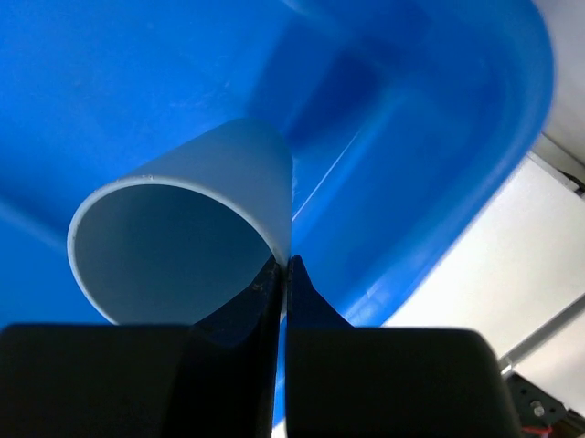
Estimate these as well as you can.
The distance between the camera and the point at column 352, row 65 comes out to two hundred sixty-six millimetres.
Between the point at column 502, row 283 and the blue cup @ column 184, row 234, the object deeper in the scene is the point at column 502, row 283.
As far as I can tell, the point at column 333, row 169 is two hundred ninety-eight millimetres from the camera.
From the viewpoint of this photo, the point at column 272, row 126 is two hundred eighty-eight millimetres away.
